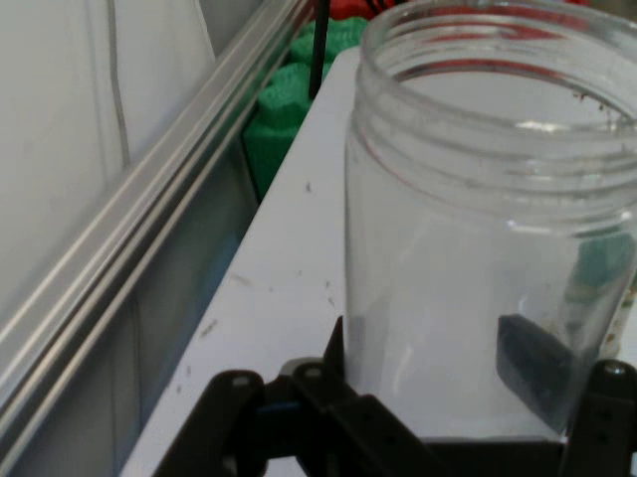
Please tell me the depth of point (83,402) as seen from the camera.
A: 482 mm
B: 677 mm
B: 677 mm
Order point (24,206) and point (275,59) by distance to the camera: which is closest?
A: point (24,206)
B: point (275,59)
A: point (24,206)
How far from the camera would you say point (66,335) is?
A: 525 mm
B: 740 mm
A: 525 mm
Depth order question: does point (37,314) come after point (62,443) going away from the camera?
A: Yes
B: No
B: No
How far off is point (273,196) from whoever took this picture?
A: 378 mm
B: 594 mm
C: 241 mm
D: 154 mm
B: 594 mm
